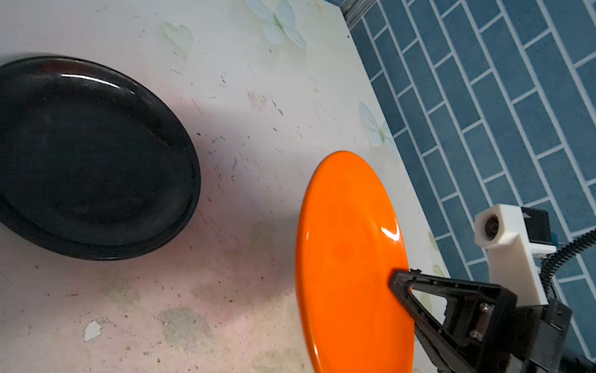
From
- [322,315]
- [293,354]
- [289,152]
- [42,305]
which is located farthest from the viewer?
[289,152]

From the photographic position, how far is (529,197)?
0.543 metres

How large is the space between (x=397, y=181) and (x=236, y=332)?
404mm

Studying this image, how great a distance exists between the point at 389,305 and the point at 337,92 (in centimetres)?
39.3

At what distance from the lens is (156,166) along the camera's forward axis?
10.75 inches

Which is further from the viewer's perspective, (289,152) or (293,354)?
(289,152)

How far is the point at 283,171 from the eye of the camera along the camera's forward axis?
1.277 feet

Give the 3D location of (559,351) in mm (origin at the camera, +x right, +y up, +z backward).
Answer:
(160, -94, -184)

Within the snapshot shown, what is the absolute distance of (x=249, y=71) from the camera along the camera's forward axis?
42.2 centimetres

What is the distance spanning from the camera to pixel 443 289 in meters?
0.232

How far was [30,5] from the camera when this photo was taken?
277 mm

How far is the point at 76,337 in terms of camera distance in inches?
7.74

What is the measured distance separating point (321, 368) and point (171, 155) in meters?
0.213

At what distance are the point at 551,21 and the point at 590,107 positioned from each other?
133 mm

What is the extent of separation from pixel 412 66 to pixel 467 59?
0.332 ft

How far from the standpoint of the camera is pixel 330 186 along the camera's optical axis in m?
0.186

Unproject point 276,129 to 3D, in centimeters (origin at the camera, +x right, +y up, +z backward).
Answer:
(-2.7, 6.2, -41.2)

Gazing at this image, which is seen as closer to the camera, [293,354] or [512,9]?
[293,354]

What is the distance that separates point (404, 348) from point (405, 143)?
0.527 meters

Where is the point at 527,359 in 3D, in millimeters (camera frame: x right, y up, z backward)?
(139, -98, -182)

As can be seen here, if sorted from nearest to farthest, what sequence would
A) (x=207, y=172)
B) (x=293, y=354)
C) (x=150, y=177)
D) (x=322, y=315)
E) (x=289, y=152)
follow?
(x=322, y=315), (x=150, y=177), (x=293, y=354), (x=207, y=172), (x=289, y=152)

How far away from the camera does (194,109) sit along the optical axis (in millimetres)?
340

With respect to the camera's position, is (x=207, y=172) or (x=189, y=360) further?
(x=207, y=172)
